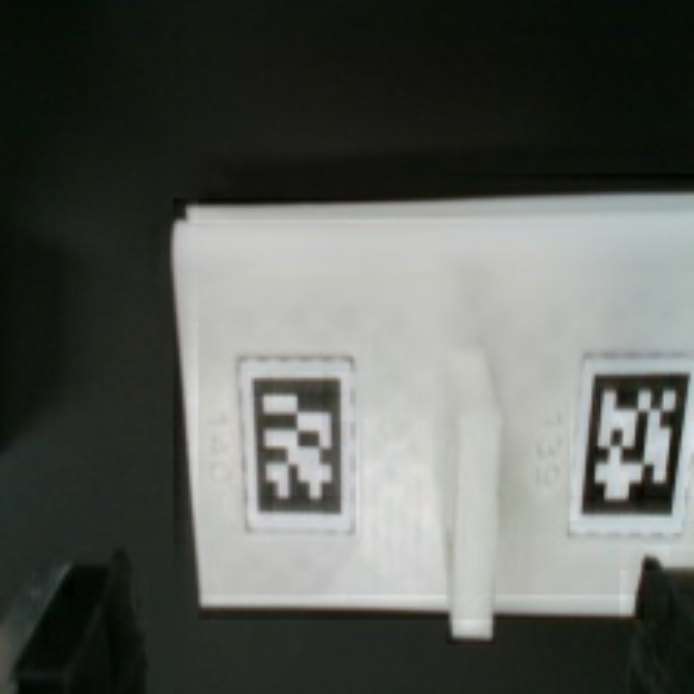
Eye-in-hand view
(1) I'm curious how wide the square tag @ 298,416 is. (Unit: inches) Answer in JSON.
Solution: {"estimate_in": 1.0}
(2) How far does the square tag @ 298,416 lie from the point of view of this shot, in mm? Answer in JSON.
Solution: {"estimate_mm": 110}
